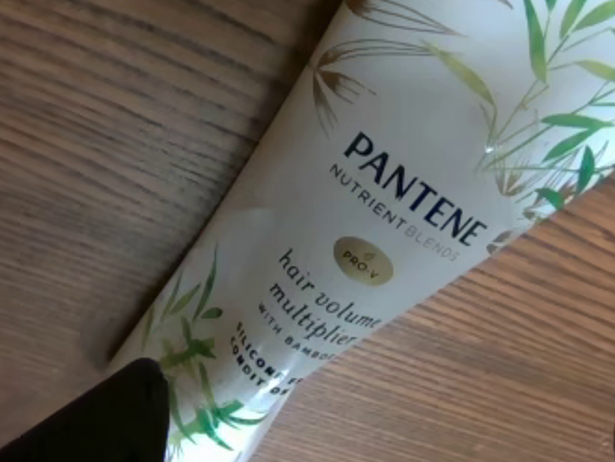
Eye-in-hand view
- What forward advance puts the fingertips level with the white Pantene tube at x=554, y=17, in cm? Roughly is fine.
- 4 cm
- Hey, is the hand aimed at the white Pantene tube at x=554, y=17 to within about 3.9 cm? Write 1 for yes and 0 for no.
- 0
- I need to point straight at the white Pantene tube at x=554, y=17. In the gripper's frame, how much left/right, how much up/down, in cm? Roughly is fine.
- right by 3 cm, up by 5 cm
